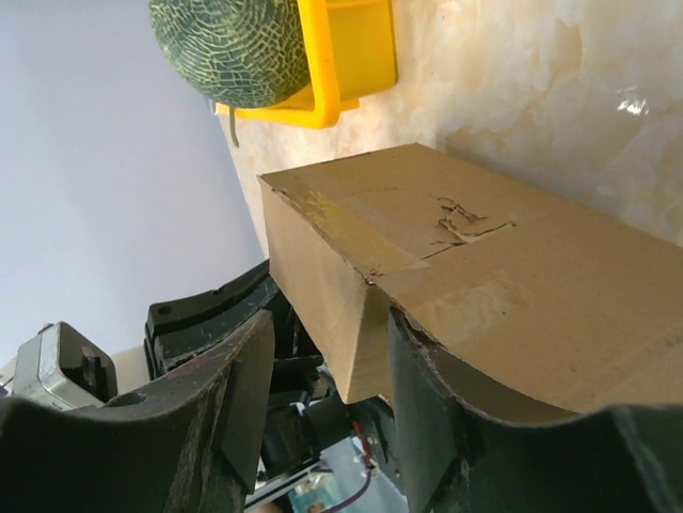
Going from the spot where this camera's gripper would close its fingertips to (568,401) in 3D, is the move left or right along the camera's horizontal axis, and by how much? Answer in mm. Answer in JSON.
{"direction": "right", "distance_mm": 61}

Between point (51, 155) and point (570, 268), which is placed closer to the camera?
point (570, 268)

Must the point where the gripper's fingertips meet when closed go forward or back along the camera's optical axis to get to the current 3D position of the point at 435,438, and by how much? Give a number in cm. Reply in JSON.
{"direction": "back", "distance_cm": 6.9}

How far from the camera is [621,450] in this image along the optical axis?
0.112 ft

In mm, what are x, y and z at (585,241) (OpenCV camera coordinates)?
(93, -7, 159)

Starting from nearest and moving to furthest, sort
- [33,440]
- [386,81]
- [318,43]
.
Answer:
1. [33,440]
2. [318,43]
3. [386,81]

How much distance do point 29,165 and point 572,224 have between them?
812mm

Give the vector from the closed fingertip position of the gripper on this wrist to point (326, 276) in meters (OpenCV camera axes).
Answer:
(-0.002, -0.014, 0.015)

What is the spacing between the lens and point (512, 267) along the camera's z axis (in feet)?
0.479

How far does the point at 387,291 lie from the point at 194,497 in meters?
0.083

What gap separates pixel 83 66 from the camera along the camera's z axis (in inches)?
27.73

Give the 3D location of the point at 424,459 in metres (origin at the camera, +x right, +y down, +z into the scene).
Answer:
(0.018, 0.043, 0.090)

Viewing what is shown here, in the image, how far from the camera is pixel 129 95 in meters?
0.735

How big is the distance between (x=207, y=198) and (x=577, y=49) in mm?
728

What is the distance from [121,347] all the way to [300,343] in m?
0.638

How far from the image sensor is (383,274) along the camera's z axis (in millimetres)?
142

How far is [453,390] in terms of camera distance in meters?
0.079

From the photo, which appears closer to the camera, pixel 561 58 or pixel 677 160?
pixel 677 160

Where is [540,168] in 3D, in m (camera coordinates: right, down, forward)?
(0.094, -0.043, 0.195)

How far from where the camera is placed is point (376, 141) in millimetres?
315

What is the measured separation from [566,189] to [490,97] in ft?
0.195

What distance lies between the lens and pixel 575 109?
0.559 feet

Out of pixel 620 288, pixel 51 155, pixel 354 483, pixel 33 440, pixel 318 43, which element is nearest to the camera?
pixel 33 440

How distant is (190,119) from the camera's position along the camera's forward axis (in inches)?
30.57

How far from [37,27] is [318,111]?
2.338ft

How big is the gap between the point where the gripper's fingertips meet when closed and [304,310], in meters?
0.046

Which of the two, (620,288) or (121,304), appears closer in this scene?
(620,288)
